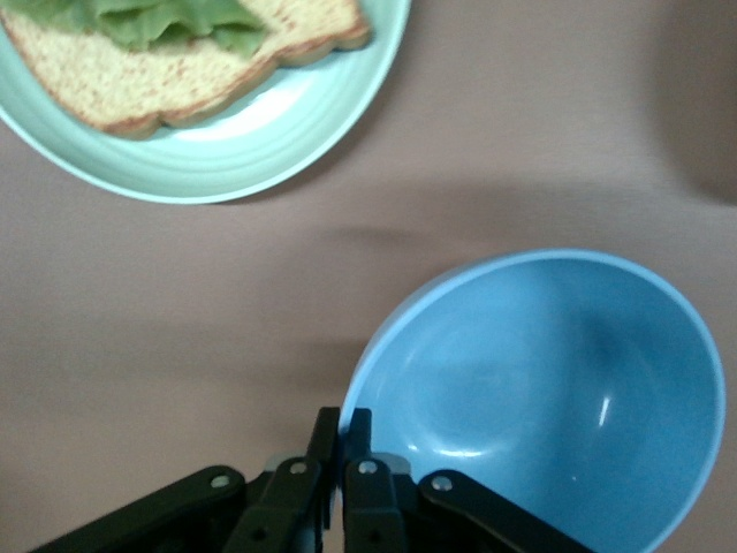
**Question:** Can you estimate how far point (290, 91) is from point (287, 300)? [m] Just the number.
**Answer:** 0.104

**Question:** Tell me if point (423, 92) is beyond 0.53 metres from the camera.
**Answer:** Nope

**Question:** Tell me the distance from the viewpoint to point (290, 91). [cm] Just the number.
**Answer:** 21.0

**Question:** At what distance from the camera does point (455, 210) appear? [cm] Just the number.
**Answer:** 22.8

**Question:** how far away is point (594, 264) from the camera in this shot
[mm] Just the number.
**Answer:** 152

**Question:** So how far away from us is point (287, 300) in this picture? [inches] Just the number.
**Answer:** 9.4

